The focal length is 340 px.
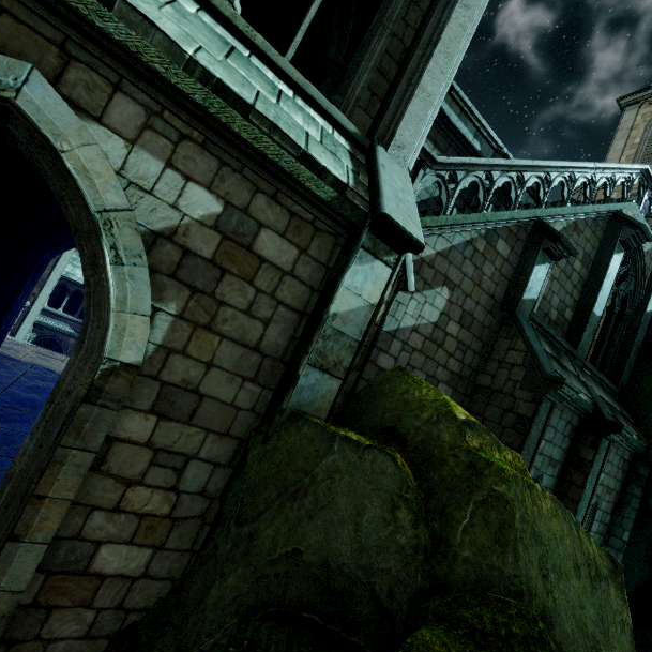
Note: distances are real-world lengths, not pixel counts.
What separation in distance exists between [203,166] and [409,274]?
11.7 ft

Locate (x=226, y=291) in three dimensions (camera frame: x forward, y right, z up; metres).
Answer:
(3.73, -1.08, 0.38)

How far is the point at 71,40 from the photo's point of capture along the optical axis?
9.39 ft

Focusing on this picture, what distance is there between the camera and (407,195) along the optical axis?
4653 millimetres

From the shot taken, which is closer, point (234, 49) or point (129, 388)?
point (129, 388)

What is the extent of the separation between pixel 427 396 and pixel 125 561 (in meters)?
3.71

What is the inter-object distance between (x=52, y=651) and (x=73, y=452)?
2.04 meters

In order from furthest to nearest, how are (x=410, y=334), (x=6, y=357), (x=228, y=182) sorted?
1. (x=6, y=357)
2. (x=410, y=334)
3. (x=228, y=182)

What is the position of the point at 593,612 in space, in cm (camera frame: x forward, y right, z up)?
(287, 223, -239)

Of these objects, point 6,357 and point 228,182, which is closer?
point 228,182

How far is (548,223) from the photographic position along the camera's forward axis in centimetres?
879

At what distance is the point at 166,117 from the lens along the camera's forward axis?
3263 mm

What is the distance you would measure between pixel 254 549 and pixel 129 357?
209 cm

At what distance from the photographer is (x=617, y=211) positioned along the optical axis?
1006 centimetres

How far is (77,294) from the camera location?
27.5 meters

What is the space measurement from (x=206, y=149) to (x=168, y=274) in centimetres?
133

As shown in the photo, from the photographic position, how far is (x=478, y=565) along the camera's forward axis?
2.65 metres

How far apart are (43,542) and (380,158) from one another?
5.58 metres

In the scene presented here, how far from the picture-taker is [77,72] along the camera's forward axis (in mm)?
2911

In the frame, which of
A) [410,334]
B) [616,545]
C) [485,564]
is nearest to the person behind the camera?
[485,564]

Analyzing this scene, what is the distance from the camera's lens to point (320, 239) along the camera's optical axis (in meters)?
4.19

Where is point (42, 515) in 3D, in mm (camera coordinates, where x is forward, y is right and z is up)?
(3105, -2561, -1708)

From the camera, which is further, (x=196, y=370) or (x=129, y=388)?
(x=196, y=370)
